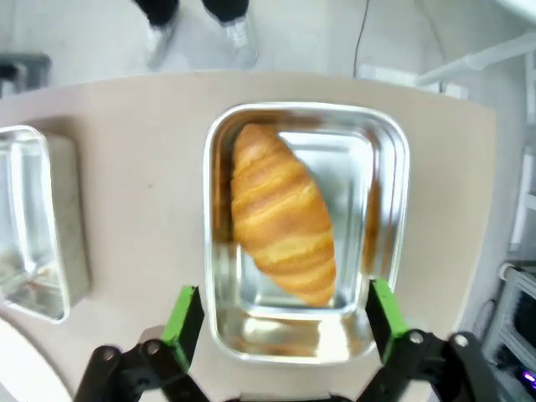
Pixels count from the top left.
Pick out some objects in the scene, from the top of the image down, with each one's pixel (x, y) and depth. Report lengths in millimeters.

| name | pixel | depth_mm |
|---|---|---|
| white shoe | [240, 32] | 963 |
| white shoe | [158, 40] | 982 |
| silver metal tray | [358, 157] | 230 |
| croissant | [280, 218] | 195 |
| silver metal tray | [43, 273] | 281 |

